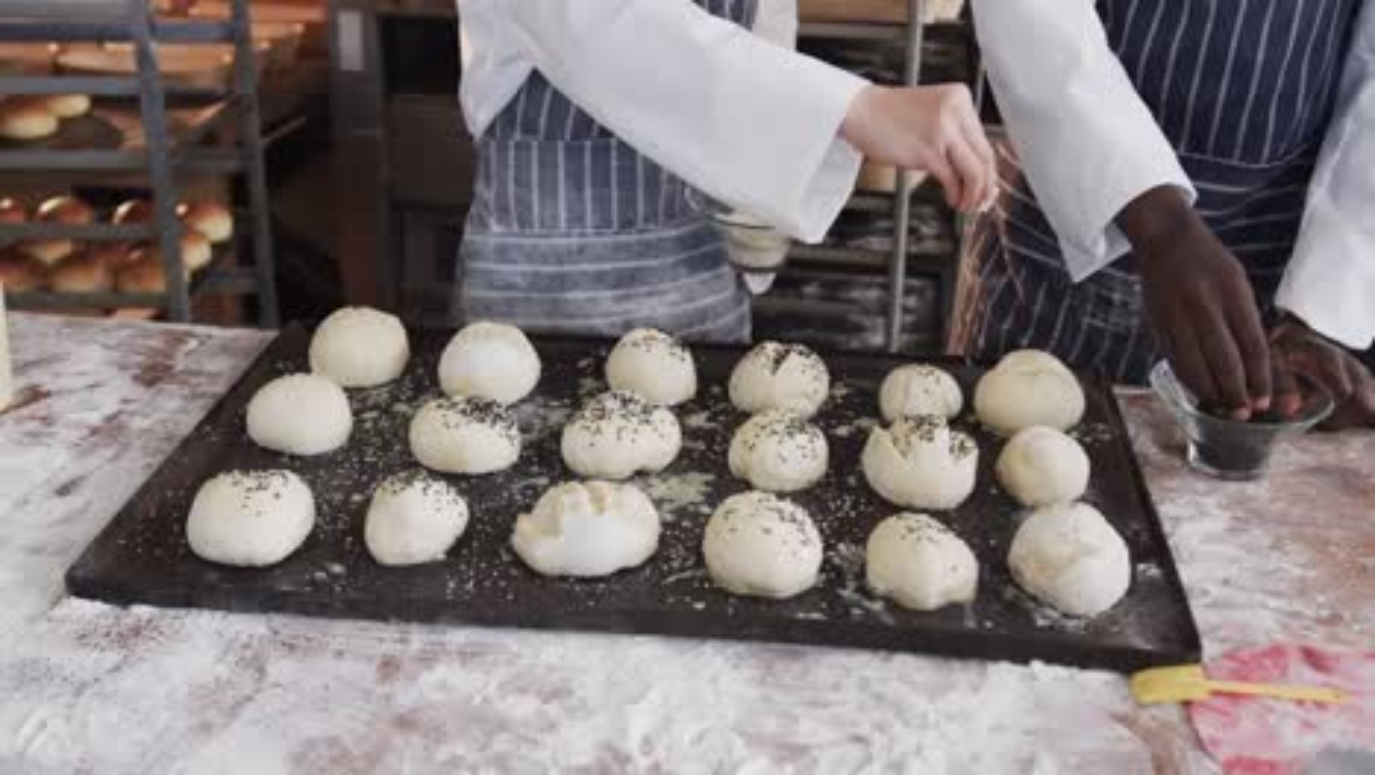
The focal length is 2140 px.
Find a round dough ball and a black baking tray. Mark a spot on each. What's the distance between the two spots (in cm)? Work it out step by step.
Round dough ball: at (589, 529), depth ≈ 122.7 cm
Black baking tray: at (686, 512), depth ≈ 132.7 cm
Offset across the image ≈ 5.6 cm
Depth offset = 132.7 - 122.7 = 10.0 cm
Straight-line distance = √(offset across the image² + depth offset²) = √(5.6² + 10.0²) = 11.5 cm
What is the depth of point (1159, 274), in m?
1.37
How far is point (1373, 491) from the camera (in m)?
1.39
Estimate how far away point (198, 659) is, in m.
1.18
